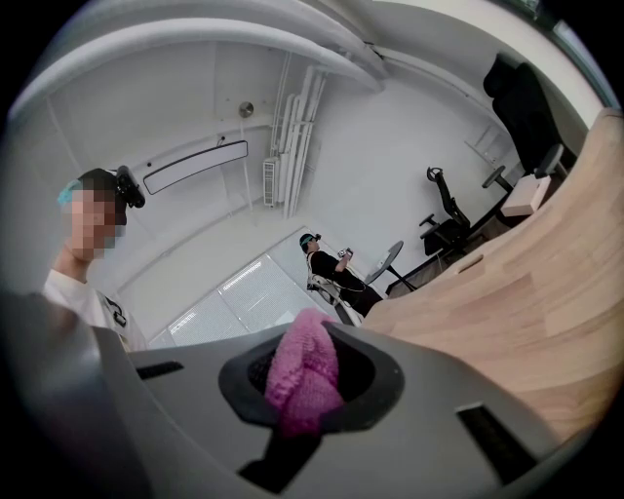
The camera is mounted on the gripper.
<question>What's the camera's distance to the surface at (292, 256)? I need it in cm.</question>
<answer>278.1 cm</answer>
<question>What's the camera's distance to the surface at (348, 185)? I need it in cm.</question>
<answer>224.9 cm</answer>
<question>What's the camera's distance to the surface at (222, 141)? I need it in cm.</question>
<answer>154.7 cm</answer>
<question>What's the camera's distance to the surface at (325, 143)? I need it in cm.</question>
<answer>208.8 cm</answer>
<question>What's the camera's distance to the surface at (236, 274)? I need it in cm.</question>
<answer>230.2 cm</answer>
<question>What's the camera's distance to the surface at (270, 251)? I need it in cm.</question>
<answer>270.7 cm</answer>
